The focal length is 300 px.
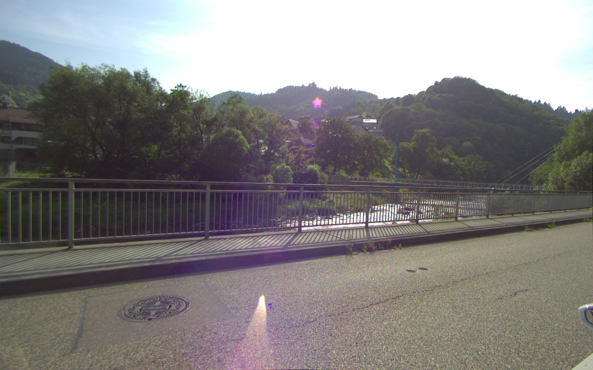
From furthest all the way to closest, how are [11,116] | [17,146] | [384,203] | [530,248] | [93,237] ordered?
[11,116]
[17,146]
[384,203]
[530,248]
[93,237]

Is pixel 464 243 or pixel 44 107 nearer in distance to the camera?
pixel 464 243

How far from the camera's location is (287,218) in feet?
25.0

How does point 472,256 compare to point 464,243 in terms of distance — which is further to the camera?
point 464,243

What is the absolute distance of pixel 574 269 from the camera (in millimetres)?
5723

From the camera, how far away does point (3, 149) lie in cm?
5605

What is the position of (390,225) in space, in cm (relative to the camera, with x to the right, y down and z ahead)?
(280, 112, 925)

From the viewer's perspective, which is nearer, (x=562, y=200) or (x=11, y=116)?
(x=562, y=200)

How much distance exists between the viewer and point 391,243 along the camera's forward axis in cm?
764

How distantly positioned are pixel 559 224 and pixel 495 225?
4681 mm

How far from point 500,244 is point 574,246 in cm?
188

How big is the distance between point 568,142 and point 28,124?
328ft

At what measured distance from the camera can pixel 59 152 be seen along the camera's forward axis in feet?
115

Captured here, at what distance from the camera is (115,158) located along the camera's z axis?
126 feet

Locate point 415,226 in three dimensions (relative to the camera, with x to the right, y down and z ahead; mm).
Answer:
(3590, 1160, 9379)

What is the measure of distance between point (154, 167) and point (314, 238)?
132ft

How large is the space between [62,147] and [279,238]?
39230 mm

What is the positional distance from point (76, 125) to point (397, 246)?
48.1 metres

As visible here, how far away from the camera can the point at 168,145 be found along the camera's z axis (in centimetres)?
3860

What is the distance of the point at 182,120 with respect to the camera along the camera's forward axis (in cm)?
3925

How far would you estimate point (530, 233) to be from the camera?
10127mm

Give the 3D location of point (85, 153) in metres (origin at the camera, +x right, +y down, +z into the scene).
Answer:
(-24.71, -3.78, 35.23)

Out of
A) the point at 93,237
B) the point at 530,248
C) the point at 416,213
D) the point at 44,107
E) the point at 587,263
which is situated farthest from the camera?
the point at 44,107
